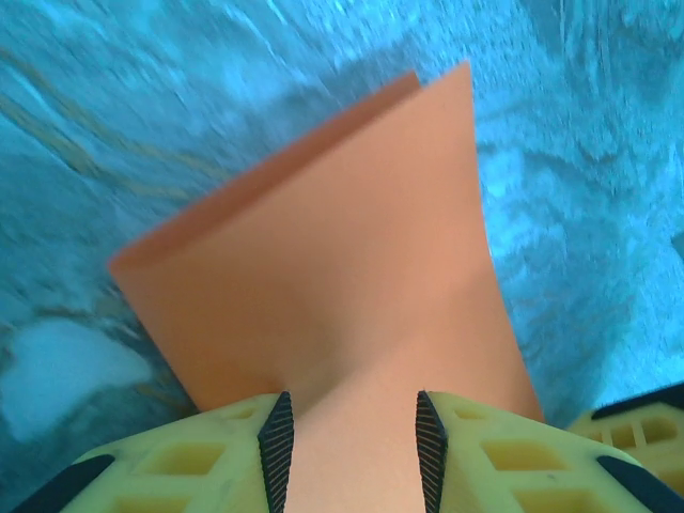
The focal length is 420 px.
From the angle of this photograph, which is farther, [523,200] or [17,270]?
[523,200]

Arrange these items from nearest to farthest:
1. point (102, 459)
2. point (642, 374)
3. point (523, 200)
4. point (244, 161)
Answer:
point (102, 459), point (244, 161), point (523, 200), point (642, 374)

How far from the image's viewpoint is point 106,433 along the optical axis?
74 mm

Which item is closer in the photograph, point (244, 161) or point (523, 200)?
point (244, 161)

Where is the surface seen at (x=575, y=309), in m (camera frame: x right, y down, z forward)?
(0.099, 0.023, 0.181)

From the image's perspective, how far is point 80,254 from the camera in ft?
0.231

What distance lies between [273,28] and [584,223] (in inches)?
6.06

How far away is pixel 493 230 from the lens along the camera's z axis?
0.141m

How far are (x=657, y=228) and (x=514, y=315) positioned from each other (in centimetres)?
14.8

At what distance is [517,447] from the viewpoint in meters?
0.069

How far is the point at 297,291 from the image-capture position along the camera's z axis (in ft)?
0.312

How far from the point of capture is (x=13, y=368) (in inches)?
2.59

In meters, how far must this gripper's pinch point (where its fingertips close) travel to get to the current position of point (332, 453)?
0.021

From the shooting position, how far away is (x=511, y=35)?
0.460 ft

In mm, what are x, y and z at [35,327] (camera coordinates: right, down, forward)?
(-50, 11, 67)

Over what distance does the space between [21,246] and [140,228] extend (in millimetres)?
18

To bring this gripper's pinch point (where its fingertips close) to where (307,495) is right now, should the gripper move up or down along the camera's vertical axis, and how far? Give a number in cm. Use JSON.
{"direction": "down", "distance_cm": 2.4}

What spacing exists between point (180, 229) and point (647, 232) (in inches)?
9.61

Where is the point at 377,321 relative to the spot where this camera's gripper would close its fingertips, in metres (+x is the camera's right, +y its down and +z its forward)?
(0.007, -0.018, 0.019)

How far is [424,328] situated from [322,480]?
0.049 meters

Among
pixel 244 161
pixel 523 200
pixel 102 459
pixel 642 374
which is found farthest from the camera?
pixel 642 374

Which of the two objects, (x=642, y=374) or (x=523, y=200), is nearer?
(x=523, y=200)

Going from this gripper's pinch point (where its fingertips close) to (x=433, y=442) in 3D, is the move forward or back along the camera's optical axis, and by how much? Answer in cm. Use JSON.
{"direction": "back", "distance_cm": 1.7}

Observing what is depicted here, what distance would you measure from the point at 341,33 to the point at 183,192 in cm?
5.4

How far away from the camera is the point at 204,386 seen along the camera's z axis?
84mm

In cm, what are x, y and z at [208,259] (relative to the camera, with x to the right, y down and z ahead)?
(-2.7, 0.0, 8.2)

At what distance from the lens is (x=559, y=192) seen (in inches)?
6.54
